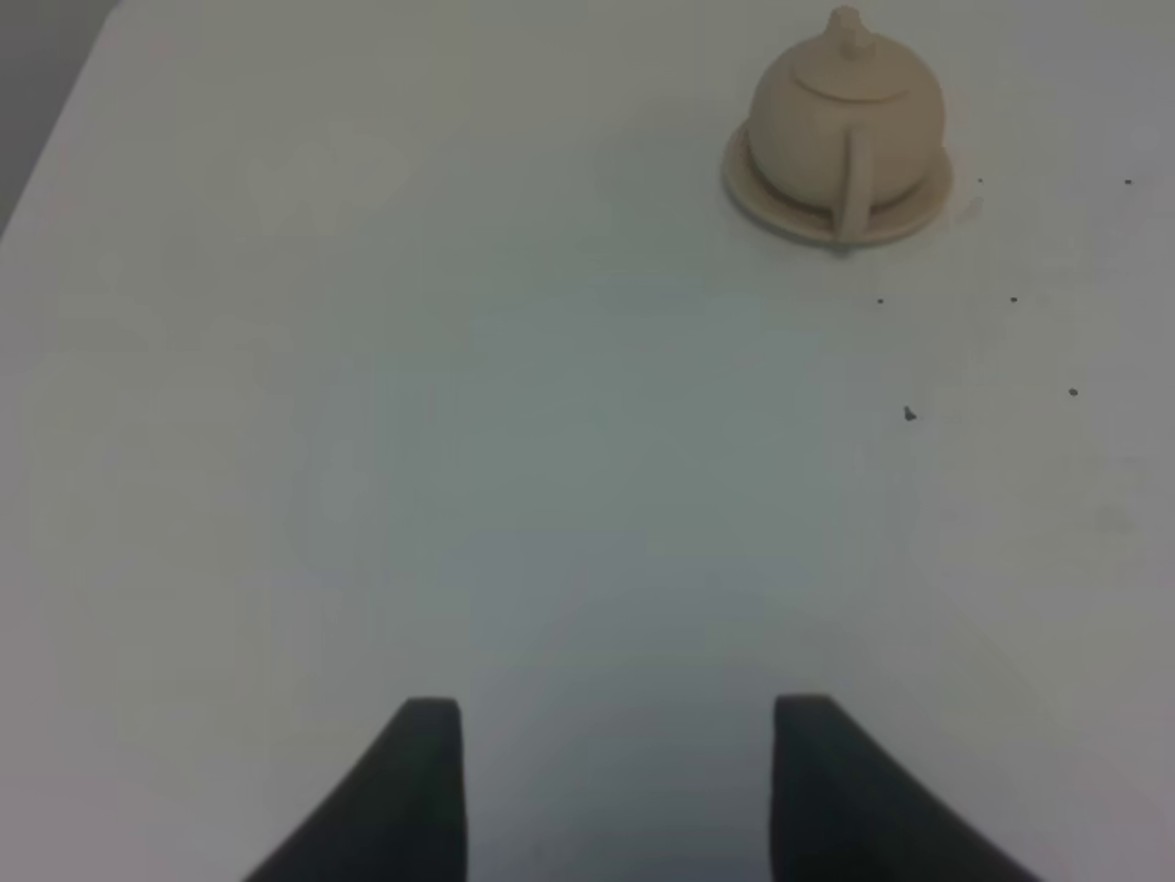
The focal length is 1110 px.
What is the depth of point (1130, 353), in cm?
45.9
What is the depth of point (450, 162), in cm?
55.7
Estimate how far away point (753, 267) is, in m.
0.502
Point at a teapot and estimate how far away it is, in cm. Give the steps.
Pixel: (847, 111)
Edges: (760, 82), (938, 212)
Span in pixels = sqrt((938 - 760)**2 + (212 - 82)**2) = 220 px
Actual span ~ 10.2 cm
Distance = focal length * actual span / span in pixels = 1110 * 10.2 / 220 = 51.5 cm
